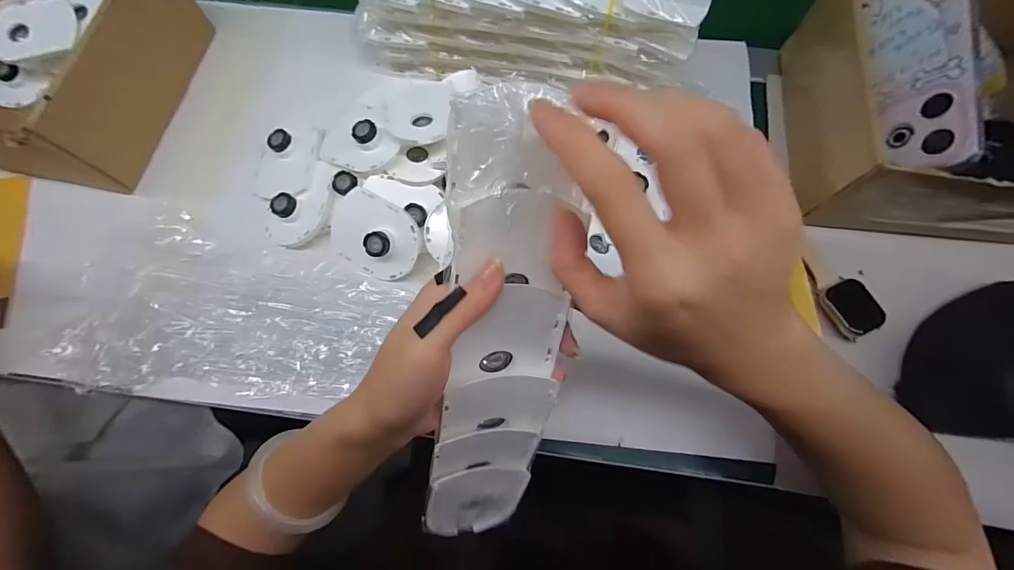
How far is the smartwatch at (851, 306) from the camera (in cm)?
32.6
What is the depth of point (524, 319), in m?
0.208
